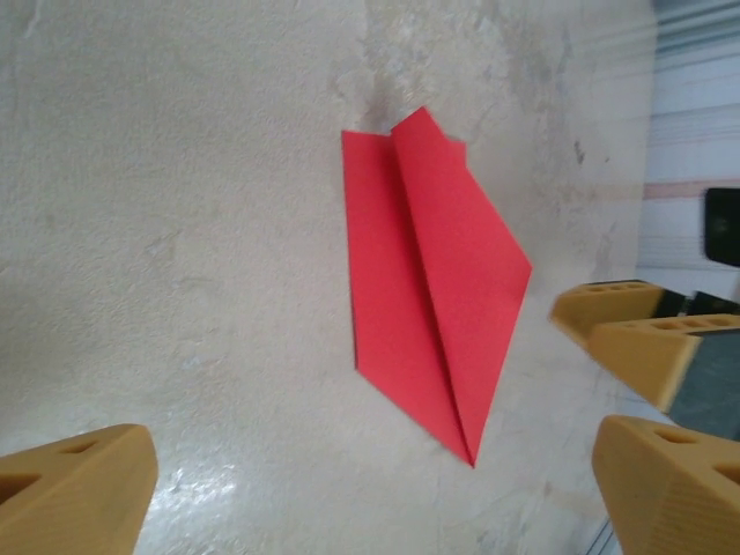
<question>Is the plane at (435, 278) less than 32 centimetres from the camera?</question>
<answer>Yes</answer>
<question>Is pixel (267, 476) less than 30 centimetres from the camera?</question>
<answer>Yes</answer>
<question>Is pixel (84, 291) less than 7.6 centimetres from the camera?</question>
<answer>No</answer>
<question>Is pixel (626, 135) less than 110 centimetres from the camera?</question>
<answer>Yes</answer>
<question>Is pixel (697, 22) less than 100 centimetres from the camera?</question>
<answer>Yes</answer>
<question>Is pixel (481, 423) less than 60 centimetres from the camera?</question>
<answer>Yes</answer>
<question>What distance is pixel (458, 246) from the camera at?</question>
<answer>Around 21.0 centimetres.</answer>
